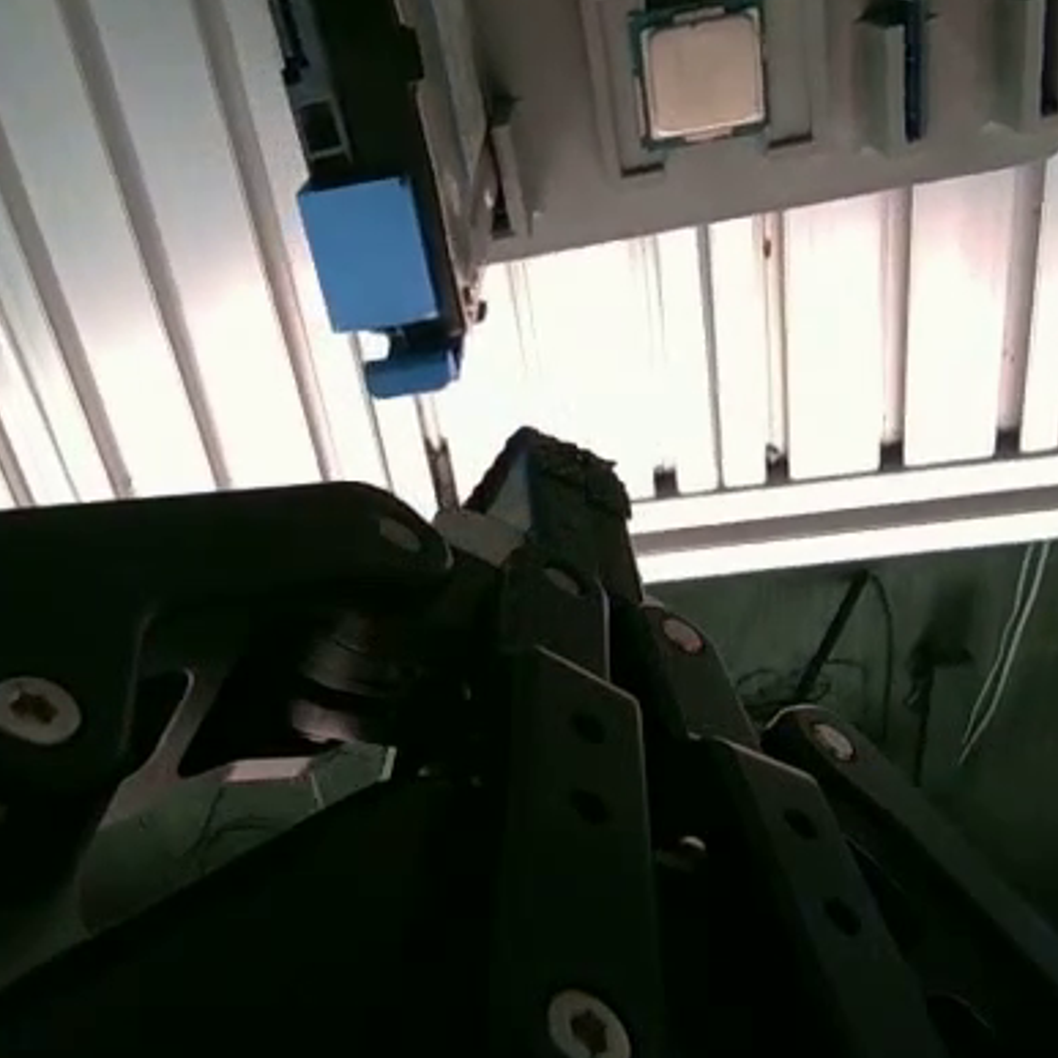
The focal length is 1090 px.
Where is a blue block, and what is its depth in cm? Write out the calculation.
Pixel: (364, 239)
Edges: (352, 185), (386, 326)
Size in pixels = √((386 − 352)² + (326 − 185)²) = 145 px
True size ≈ 2.6 cm
Depth = focal length × true size ÷ size in pixels = 1090 × 2.6 ÷ 145 = 19.5 cm
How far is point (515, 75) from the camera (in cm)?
31.7
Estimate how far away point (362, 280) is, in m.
0.20
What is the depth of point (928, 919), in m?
0.10
